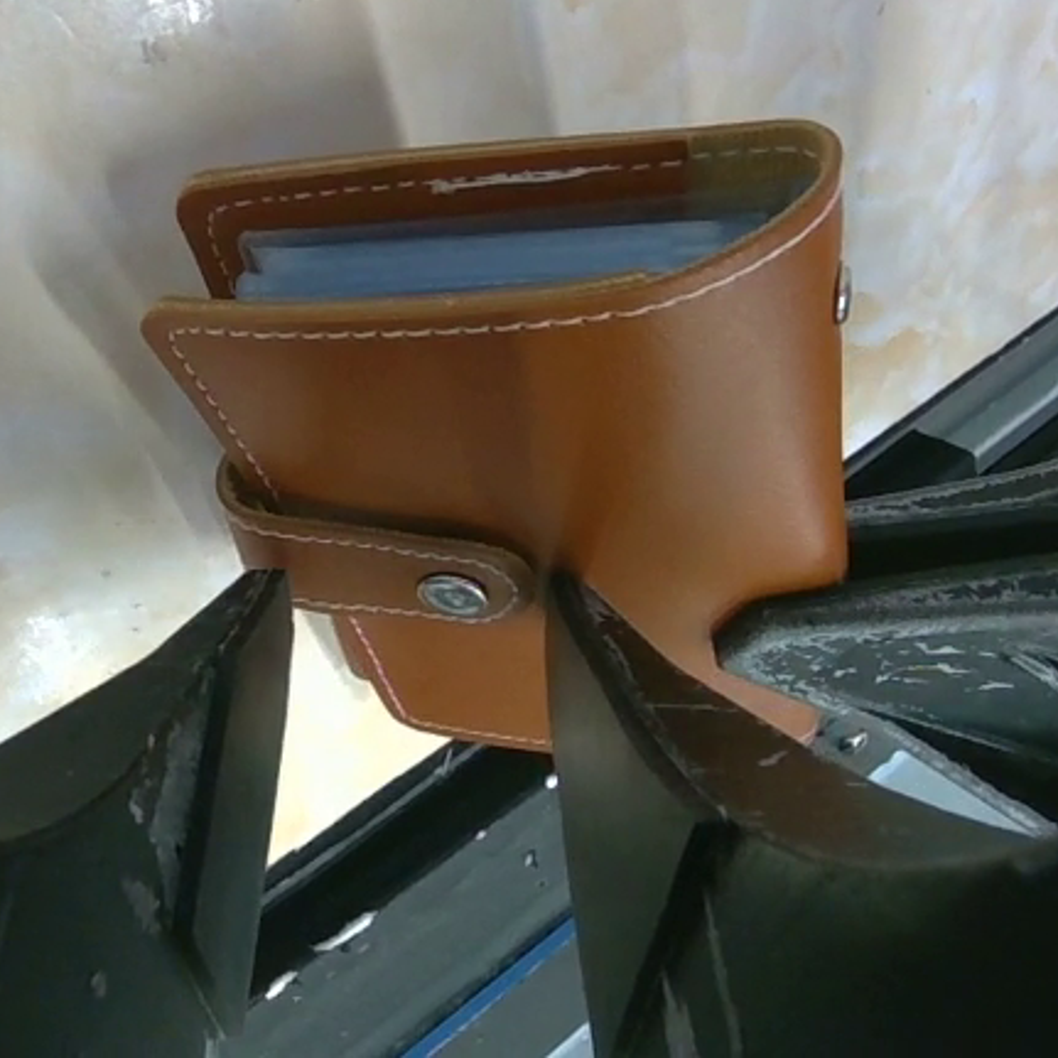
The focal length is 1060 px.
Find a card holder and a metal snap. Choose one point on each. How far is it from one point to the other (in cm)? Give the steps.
Card holder: pixel (511, 396), depth ≈ 11.3 cm
Metal snap: pixel (455, 592), depth ≈ 13.8 cm
Gap in the image plane ≈ 2.4 cm
Depth gap = 13.8 − 11.3 = 2.5 cm
Straight-line distance = √(gap in the image plane² + depth gap²) = √(2.4² + 2.5²) = 3.5 cm
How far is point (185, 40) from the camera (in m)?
0.124
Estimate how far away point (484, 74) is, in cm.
14.9
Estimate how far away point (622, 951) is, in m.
0.085
